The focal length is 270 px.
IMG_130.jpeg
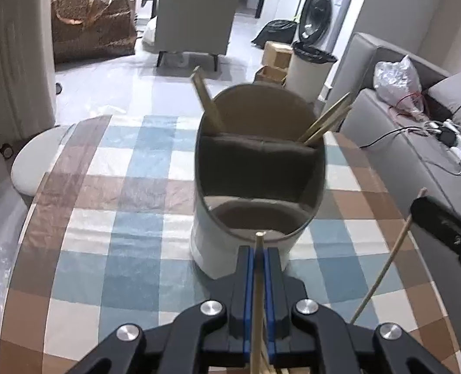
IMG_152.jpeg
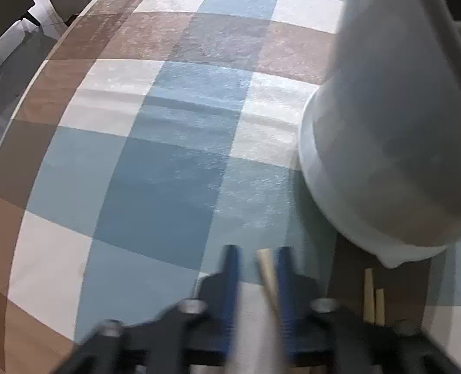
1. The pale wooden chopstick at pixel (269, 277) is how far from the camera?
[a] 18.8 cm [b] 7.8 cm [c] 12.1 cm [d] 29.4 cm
c
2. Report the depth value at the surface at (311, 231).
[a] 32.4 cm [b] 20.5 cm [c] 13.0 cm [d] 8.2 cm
c
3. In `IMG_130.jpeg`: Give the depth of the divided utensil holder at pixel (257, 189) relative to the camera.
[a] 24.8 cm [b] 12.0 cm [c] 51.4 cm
a
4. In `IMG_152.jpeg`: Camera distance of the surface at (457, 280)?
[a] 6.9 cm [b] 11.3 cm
b
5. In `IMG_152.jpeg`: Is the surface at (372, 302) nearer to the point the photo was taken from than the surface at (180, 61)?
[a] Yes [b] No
a
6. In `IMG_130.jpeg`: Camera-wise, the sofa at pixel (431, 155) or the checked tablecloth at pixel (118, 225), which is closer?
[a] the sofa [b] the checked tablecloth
b
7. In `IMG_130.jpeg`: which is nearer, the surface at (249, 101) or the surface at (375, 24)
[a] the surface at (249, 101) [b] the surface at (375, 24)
a
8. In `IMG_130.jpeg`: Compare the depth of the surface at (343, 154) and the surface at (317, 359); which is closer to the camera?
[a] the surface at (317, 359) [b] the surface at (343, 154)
a
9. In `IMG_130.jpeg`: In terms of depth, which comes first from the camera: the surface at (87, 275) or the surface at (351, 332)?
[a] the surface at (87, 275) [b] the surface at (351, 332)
b
